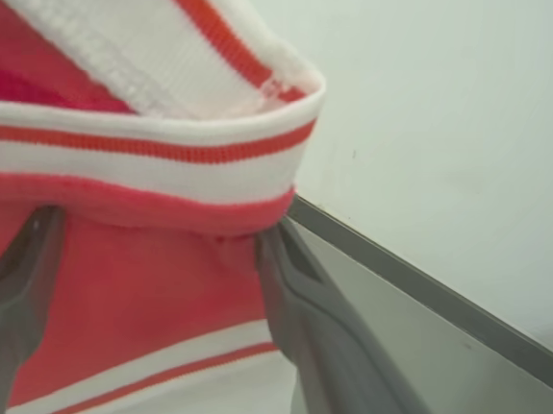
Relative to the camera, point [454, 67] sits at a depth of 53cm.
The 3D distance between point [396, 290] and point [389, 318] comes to 5cm.
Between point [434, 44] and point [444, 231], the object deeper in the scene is point [444, 231].
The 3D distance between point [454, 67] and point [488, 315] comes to 32cm.
